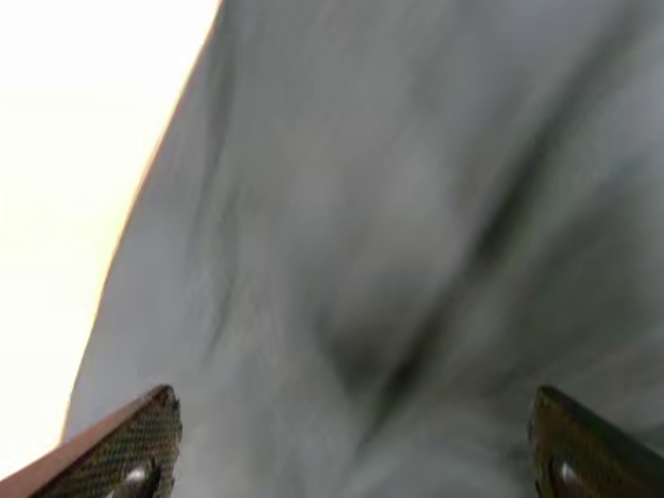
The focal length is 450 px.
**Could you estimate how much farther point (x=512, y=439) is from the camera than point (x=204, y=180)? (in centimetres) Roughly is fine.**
6 cm

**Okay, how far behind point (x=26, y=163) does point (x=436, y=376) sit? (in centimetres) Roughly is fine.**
5 cm

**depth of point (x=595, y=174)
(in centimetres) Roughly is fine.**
15 cm

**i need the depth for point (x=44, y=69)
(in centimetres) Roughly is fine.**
13 cm

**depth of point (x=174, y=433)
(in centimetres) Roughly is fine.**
10 cm

